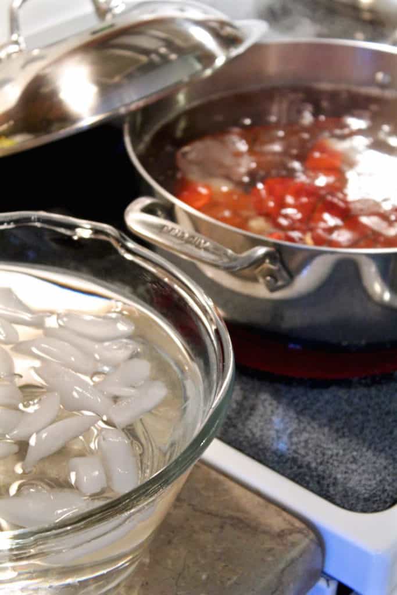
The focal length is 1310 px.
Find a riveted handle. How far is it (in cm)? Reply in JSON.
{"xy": [201, 246], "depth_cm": 80.0}
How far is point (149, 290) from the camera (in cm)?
77.1
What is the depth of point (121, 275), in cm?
78.4
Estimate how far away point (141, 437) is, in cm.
71.1
